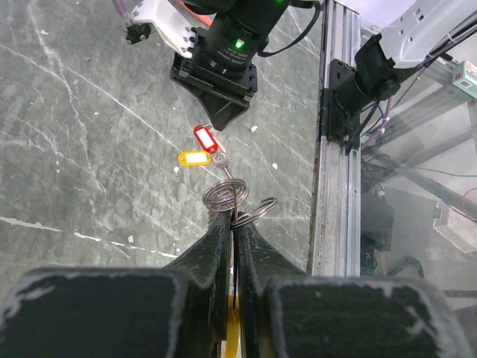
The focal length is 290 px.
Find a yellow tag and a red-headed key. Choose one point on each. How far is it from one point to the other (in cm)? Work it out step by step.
Yellow tag: pixel (188, 158), depth ≈ 41.8 cm
Red-headed key: pixel (207, 142), depth ≈ 43.8 cm
Difference across the image ≈ 3.6 cm
Depth difference = 43.8 - 41.8 = 2.0 cm
Distance = √(difference across the image² + depth difference²) = √(3.6² + 2.0²) = 4.1 cm
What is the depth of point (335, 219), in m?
0.48
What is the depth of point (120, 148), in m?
0.39
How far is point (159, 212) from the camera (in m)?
0.38
